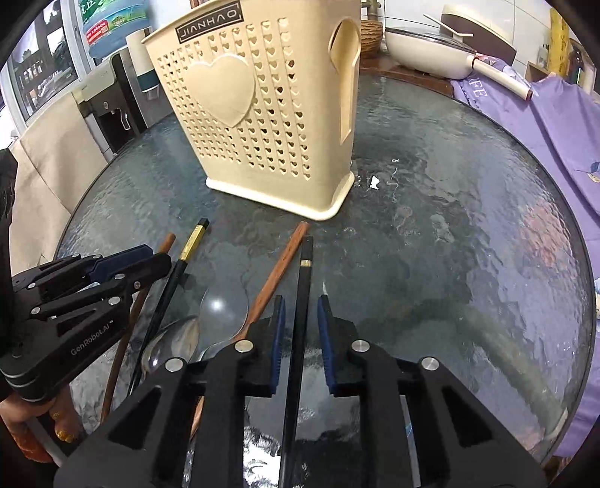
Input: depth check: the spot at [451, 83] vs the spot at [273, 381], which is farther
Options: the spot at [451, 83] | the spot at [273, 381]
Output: the spot at [451, 83]
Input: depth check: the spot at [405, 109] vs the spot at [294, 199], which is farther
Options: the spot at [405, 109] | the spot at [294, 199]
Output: the spot at [405, 109]
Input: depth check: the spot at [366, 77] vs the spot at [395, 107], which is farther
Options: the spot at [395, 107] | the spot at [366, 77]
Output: the spot at [366, 77]
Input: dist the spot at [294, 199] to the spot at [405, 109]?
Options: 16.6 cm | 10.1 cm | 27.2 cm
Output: 27.2 cm
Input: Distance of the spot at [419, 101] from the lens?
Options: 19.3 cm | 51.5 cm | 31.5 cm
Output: 31.5 cm
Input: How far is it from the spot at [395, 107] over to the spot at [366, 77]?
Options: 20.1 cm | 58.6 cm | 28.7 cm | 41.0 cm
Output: 20.1 cm
